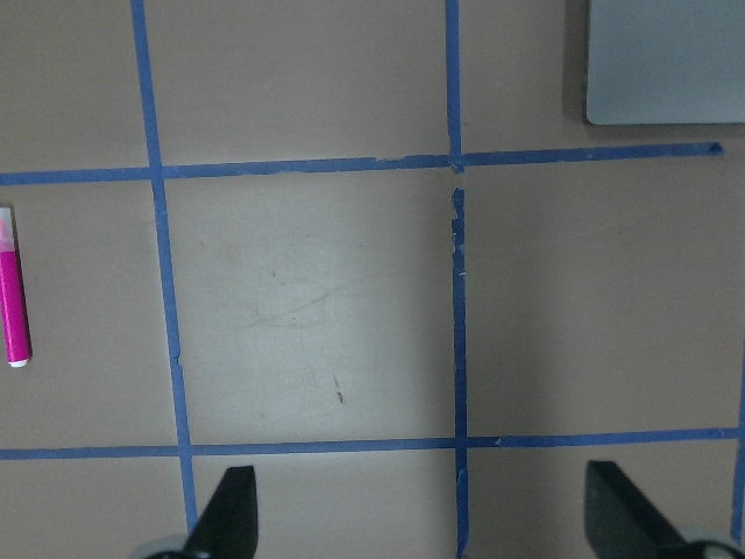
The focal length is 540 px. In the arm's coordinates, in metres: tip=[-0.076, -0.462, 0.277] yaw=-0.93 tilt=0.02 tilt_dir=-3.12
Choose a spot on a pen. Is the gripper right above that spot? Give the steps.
Pen: pixel (12, 296)
Spot straight below the gripper: (398, 304)
Error right in the image: about -0.317 m
Error up in the image: about 0.015 m
Image right, in the arm's axes = (cos(yaw), sin(yaw)) = (cos(-0.93), sin(-0.93)) = (0.598, -0.802)
Image up, in the arm's axes = (-sin(yaw), cos(yaw)) = (0.802, 0.598)
Move = error right * image right + error up * image up = -0.317 * (0.598, -0.802) + 0.015 * (0.802, 0.598) = (-0.178, 0.263) m
New position = tip + move = (-0.076, -0.462) + (-0.178, 0.263) = (-0.254, -0.199) m
Length of the move = sqrt((-0.178)^2 + 0.263^2) = 0.318 m
Lined up (within 0.02 m)? 0.318 >= 0.02, so no
